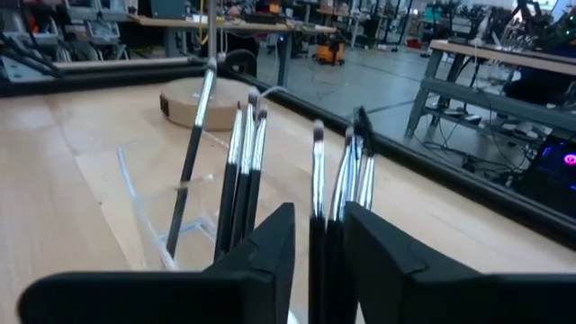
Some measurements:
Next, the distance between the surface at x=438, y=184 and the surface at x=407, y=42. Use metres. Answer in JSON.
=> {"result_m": 5.874}
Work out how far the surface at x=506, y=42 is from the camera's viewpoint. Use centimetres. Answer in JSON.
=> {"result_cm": 216.7}
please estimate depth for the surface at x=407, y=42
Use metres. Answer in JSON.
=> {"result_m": 5.372}
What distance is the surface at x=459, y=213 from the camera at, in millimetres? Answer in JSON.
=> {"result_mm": 290}
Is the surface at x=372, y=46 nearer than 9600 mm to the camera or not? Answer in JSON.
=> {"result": true}
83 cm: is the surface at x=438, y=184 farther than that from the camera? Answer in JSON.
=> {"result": false}
